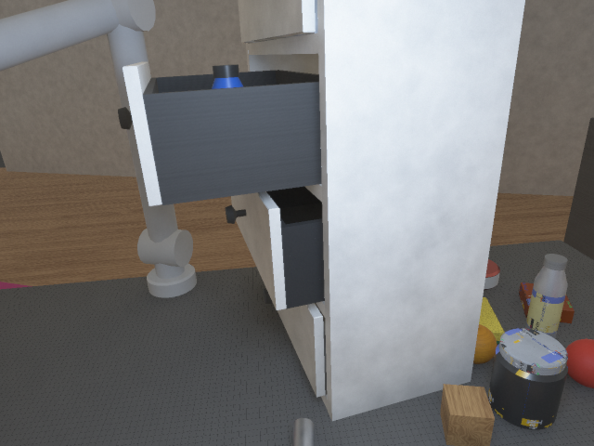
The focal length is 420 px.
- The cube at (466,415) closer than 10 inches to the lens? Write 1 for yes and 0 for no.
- 0
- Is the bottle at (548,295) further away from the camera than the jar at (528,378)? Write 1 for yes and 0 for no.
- 1
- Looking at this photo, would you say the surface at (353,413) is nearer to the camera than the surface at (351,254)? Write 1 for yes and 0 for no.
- 0
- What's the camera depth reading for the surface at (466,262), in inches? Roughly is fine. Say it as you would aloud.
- Twenty inches.
